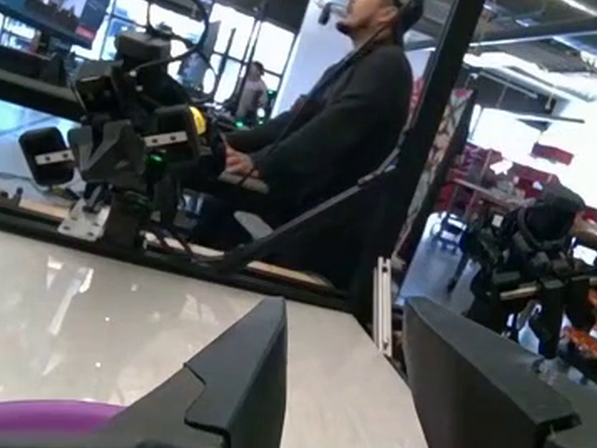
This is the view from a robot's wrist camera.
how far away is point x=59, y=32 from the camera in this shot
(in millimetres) Approx. 1477mm.
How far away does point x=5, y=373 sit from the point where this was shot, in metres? Approx. 0.41m.
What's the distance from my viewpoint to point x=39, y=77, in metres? Approx. 1.27m.
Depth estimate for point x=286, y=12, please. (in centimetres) Approx. 515cm.
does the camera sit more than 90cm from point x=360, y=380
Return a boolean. False
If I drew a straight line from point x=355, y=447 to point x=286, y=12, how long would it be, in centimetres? Approx. 518cm.
